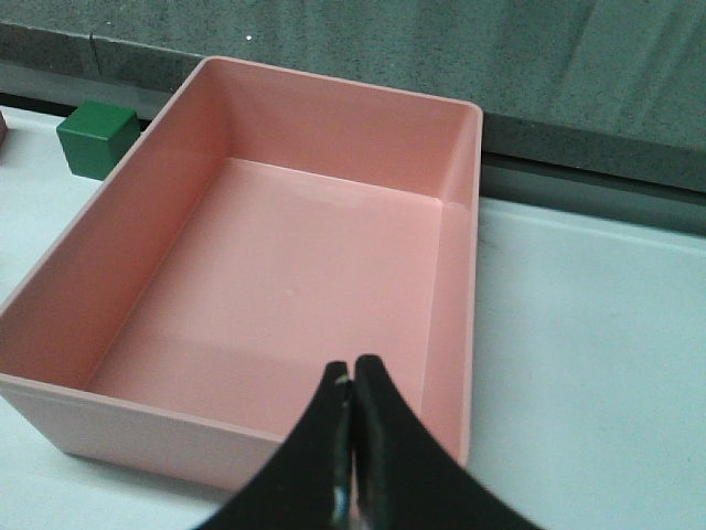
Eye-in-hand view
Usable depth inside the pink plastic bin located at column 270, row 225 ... 96 millimetres
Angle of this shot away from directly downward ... 42°
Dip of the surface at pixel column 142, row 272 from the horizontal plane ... 84°
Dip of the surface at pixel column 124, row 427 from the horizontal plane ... 86°
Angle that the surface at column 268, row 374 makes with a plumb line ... 90°
